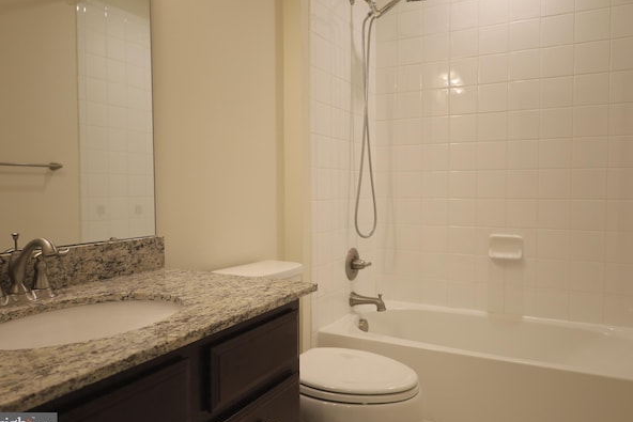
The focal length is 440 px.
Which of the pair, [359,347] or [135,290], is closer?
[135,290]

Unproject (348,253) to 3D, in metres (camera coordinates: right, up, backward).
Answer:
(0.17, -0.24, -2.43)

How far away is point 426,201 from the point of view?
2643mm

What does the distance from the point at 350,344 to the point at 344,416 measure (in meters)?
0.71

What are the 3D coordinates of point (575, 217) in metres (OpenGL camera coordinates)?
(1.35, -0.03, -2.27)

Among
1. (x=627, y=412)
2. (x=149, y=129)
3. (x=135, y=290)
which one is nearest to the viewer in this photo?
(x=135, y=290)

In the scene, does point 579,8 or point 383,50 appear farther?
point 383,50

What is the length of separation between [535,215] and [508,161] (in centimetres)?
32

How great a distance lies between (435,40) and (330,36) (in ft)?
2.42

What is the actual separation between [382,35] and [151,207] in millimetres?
1957

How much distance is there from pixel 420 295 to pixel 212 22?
6.24ft

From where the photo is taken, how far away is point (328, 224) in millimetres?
2216

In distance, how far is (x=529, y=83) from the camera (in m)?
2.35

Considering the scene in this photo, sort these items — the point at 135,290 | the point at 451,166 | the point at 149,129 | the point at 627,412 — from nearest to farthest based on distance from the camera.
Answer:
the point at 135,290 < the point at 149,129 < the point at 627,412 < the point at 451,166

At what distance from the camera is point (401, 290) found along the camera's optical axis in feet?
9.00

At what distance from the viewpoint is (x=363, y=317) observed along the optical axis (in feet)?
8.06

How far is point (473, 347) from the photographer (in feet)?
8.07

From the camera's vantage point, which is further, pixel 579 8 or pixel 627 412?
pixel 579 8

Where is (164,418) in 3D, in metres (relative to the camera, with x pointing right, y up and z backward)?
(-0.26, -0.36, -0.76)

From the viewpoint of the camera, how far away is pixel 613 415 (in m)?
1.68

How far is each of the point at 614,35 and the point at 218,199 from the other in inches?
82.1

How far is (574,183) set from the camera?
2.26m

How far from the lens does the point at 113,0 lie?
1276 mm
